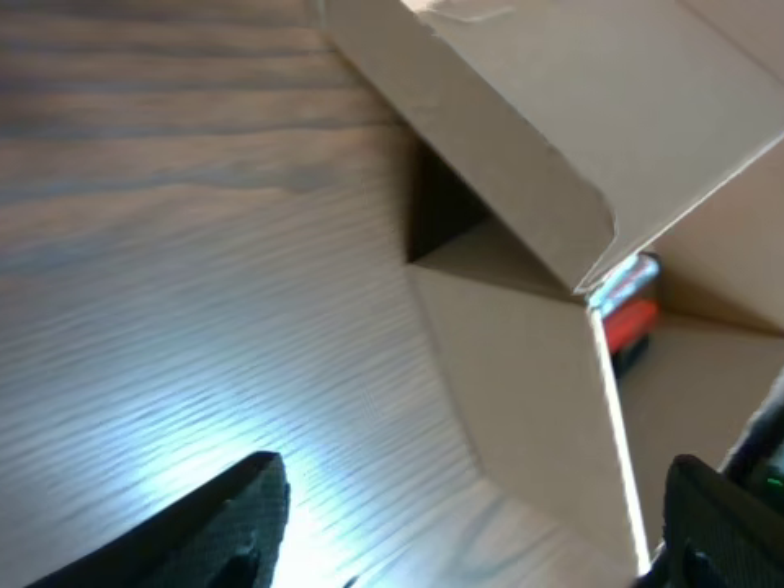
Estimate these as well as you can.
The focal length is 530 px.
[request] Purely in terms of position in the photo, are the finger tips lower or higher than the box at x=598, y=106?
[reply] Lower
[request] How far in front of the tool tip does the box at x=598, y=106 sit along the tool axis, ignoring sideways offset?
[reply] 15.4 centimeters
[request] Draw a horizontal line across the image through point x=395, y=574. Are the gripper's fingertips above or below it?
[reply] Above
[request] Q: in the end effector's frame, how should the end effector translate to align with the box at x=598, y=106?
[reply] Right by 5.2 centimeters, up by 4.6 centimeters
